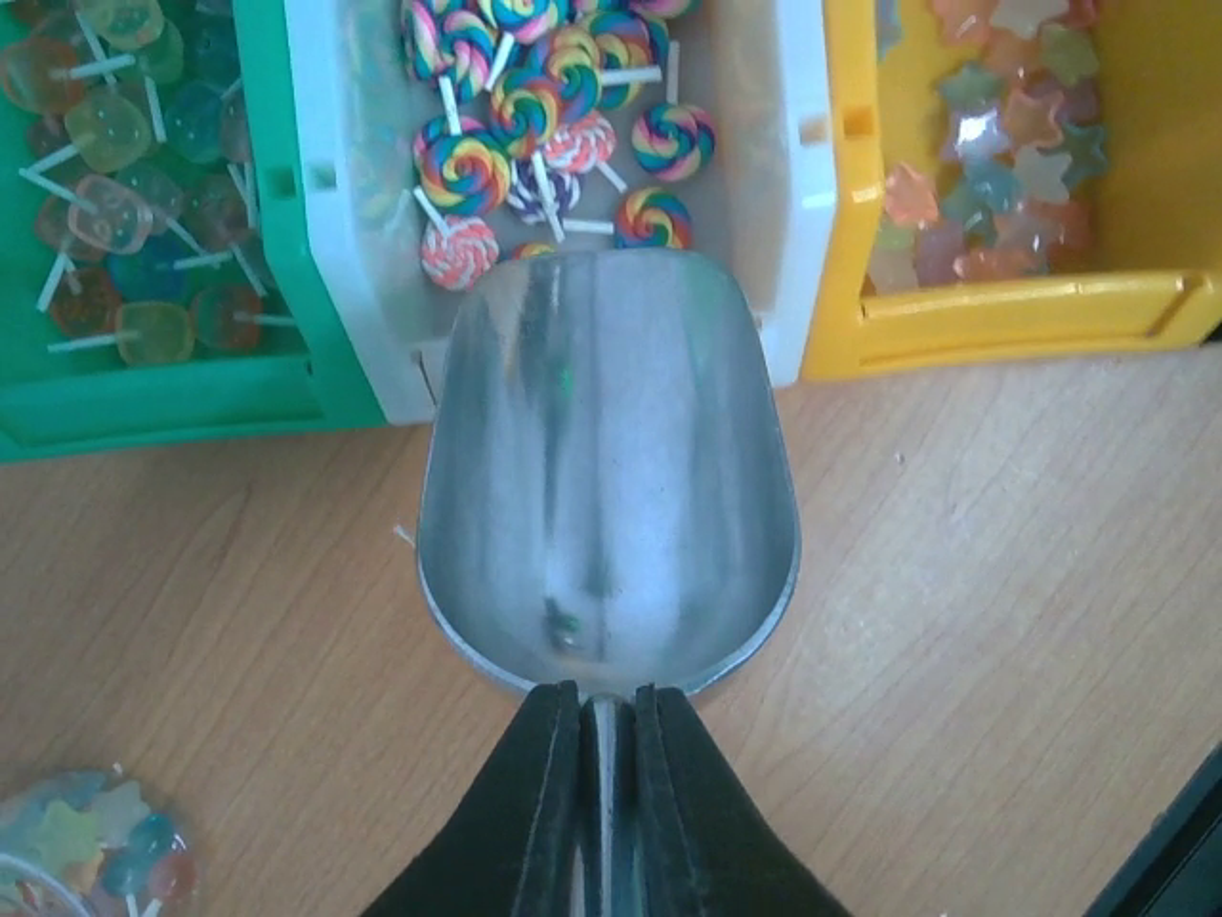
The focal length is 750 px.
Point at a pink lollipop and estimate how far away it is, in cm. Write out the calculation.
Position in the image: (583, 148)
Edge pixels: (583, 174), (603, 116)
Apparent span = √((603 - 583)² + (174 - 116)²) = 61 px
Real span ≈ 1.9 cm
Depth = focal length × real span / apparent span = 750 × 1.9 / 61 = 23.4 cm
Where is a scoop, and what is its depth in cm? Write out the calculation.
Position in the image: (608, 539)
Edge pixels: (422, 582), (795, 582)
Apparent span = 795 - 422 = 373 px
Real span ≈ 5.8 cm
Depth = focal length × real span / apparent span = 750 × 5.8 / 373 = 11.7 cm
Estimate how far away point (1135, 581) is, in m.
0.255
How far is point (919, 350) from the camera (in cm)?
21.3
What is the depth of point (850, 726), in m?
0.257
